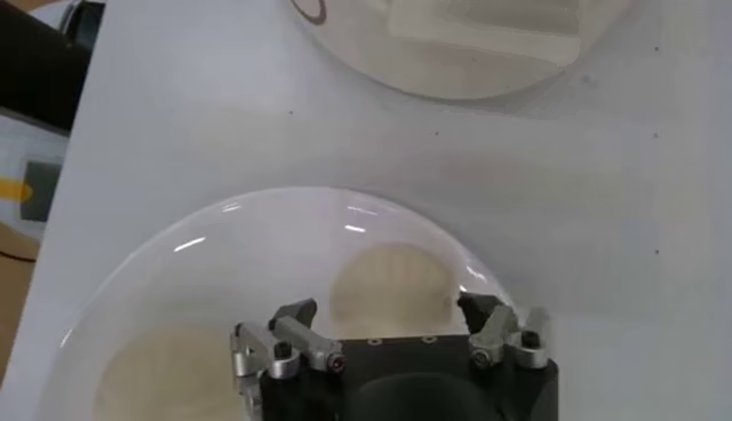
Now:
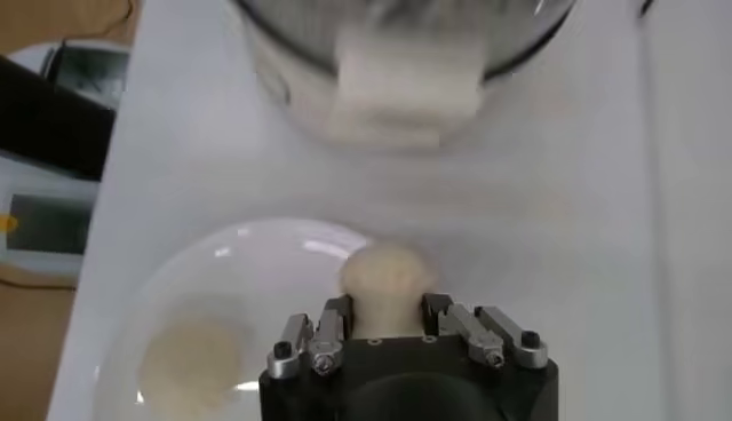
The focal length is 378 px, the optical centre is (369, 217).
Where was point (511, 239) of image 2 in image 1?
[630, 229]
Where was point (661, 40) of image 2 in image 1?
out of view
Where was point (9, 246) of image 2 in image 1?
[23, 216]
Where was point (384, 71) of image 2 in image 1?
out of view
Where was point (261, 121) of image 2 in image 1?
[282, 54]
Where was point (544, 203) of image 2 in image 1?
[680, 178]
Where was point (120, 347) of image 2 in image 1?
[78, 357]
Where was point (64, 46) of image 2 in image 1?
[84, 2]
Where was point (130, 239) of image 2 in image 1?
[103, 208]
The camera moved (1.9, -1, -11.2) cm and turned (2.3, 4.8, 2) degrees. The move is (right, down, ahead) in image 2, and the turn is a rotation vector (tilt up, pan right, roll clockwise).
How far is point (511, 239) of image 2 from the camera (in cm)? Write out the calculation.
Same point in image 1: (630, 229)
Lens distortion: small
Without the rotation = (630, 229) rotated by (-2.3, -4.8, -2) degrees = (587, 235)
Disparity in x = 587 − 511 = 76 px
Pixels from centre = 587 − 369 = 218 px
Depth = (focal length × move right − pixels from centre × move ahead) ÷ disparity = (378 × 1.9 − 218 × (-11.2)) ÷ 76 = (718.2 − (-2441.6)) ÷ 76 = 3159.8 ÷ 76 = 41.6 cm
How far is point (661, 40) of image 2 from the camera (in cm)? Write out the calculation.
Same point in image 1: out of view, so can't triangulate
Depth ≈ 47.4 cm
